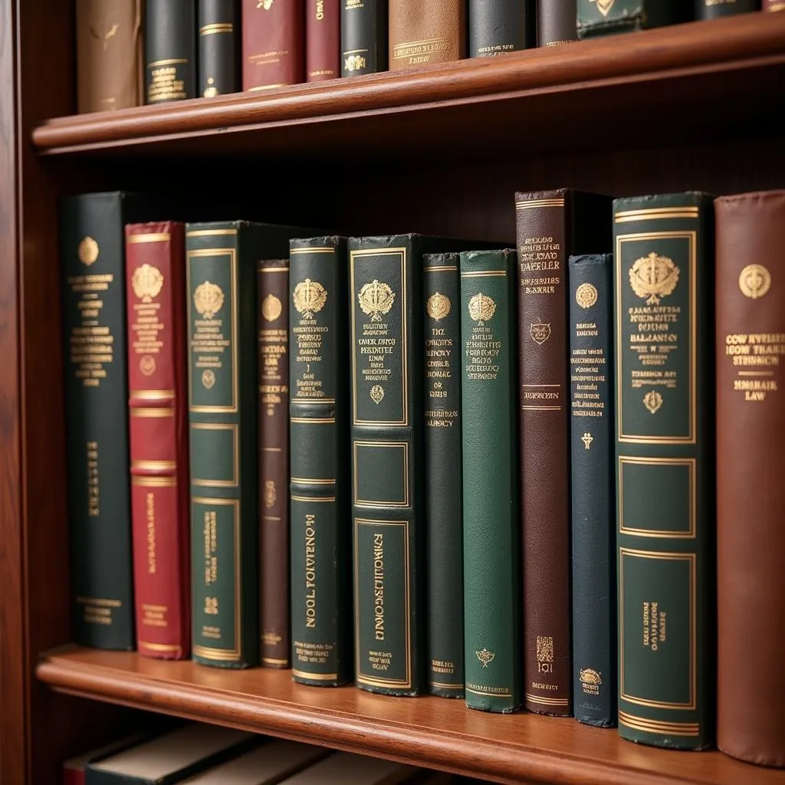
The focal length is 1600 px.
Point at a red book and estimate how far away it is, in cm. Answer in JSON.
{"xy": [157, 438], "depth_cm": 89.0}
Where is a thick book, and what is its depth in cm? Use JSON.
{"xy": [664, 467], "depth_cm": 74.5}
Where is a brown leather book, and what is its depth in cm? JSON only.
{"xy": [275, 463], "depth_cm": 86.8}
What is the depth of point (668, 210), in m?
0.737
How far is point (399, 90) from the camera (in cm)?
78.4
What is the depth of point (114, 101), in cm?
90.8
